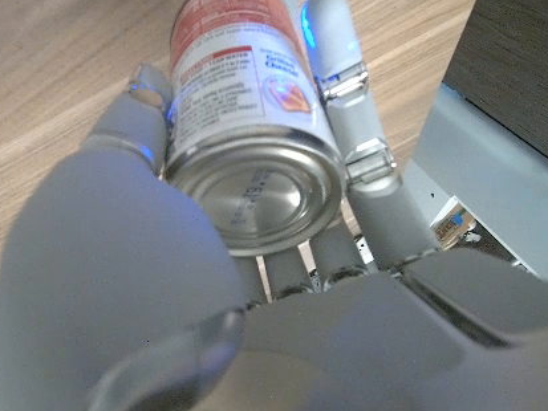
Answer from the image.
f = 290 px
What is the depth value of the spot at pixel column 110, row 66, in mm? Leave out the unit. 207
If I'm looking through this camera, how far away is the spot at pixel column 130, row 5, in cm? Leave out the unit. 19.0
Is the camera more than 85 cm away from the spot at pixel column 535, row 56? yes
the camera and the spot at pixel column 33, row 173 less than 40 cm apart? yes
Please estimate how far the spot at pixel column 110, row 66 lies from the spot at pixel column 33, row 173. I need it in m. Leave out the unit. 0.115
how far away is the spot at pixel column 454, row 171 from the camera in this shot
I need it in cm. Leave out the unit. 173.6
